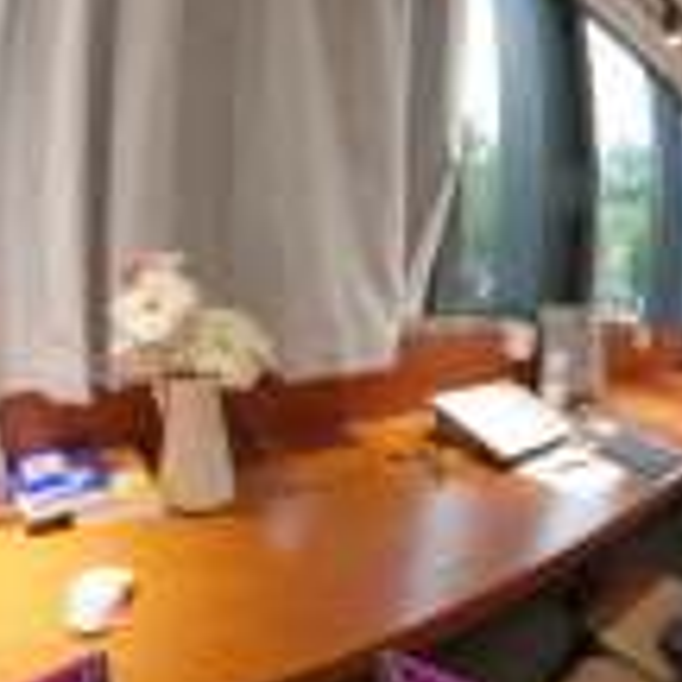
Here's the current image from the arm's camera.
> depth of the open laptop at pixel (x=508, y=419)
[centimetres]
About 120.2 cm.
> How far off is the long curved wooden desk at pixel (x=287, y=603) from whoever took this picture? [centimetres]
Roughly 61.9 cm.
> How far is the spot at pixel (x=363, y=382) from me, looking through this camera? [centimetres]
Estimated at 125.9 cm.
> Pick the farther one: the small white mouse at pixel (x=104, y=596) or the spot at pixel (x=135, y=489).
I think the spot at pixel (x=135, y=489).
